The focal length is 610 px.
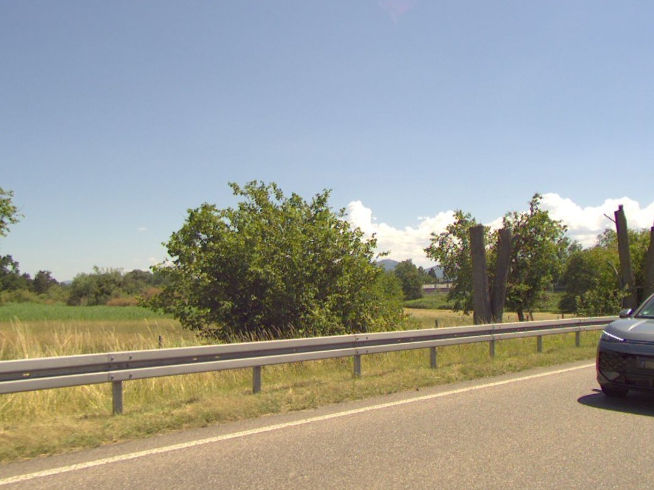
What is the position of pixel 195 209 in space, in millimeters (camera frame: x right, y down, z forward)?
(-2999, -787, 13737)

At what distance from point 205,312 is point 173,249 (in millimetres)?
1852

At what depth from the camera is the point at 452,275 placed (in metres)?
46.7

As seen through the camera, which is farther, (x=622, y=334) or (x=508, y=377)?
(x=508, y=377)

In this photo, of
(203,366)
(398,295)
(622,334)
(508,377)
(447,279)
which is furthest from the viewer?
(447,279)

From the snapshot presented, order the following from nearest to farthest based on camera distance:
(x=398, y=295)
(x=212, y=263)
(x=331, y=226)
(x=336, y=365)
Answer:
(x=336, y=365)
(x=212, y=263)
(x=331, y=226)
(x=398, y=295)

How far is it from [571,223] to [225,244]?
3710 centimetres

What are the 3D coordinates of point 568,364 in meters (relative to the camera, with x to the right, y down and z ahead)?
(4.57, 2.20, 12.00)

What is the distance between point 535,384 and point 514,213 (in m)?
36.7

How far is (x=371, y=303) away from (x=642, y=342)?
8.74m

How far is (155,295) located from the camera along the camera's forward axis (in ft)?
46.3

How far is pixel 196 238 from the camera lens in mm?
13353

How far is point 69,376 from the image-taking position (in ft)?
19.5

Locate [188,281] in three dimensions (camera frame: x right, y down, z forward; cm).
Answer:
(-296, 74, 1272)

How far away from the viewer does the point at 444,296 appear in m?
44.6

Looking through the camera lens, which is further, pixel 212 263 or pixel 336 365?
pixel 212 263

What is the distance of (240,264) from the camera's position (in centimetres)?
1413

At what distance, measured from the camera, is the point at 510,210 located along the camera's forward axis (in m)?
44.4

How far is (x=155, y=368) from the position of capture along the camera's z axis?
21.8ft

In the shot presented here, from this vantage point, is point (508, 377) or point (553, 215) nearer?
point (508, 377)

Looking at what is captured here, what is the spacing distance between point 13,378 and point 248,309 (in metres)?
9.28

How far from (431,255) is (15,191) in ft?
128

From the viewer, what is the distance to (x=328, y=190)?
609 inches
